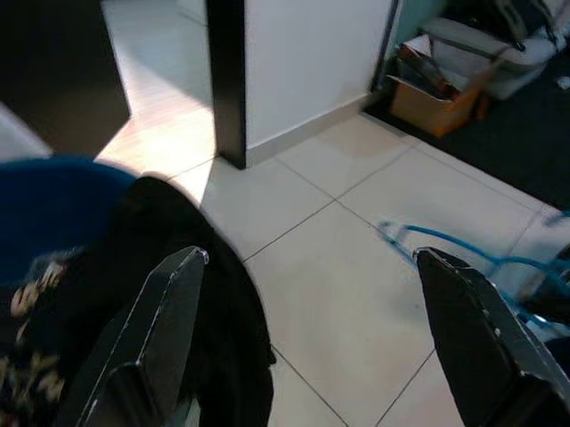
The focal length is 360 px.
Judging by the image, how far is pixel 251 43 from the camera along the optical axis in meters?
1.05

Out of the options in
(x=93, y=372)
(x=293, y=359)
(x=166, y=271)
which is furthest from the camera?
(x=293, y=359)

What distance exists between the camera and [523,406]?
2.55 inches

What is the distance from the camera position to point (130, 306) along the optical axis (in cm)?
7.8

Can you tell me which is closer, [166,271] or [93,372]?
[93,372]

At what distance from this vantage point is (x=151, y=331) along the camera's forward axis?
0.233 feet

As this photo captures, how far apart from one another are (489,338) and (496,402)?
1.2cm

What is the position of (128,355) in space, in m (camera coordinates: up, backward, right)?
(-0.026, -0.066, -0.028)

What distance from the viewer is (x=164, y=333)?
0.08 meters

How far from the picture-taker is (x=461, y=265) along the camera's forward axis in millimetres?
91

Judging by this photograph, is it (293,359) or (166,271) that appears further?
(293,359)

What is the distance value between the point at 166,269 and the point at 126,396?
3.1 centimetres

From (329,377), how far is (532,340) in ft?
2.97

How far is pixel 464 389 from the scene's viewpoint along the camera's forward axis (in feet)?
0.26

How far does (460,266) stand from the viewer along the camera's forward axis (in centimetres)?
9.1

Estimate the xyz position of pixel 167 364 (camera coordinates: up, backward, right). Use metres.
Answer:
(-0.033, -0.078, -0.025)

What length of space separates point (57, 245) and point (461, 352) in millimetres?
480

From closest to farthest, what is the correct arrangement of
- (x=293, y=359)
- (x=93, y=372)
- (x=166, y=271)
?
1. (x=93, y=372)
2. (x=166, y=271)
3. (x=293, y=359)

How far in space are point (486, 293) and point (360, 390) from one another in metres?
0.91

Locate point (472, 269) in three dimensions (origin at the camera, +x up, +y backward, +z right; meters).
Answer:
(-0.014, -0.089, 0.046)

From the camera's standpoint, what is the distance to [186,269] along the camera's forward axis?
0.09 meters
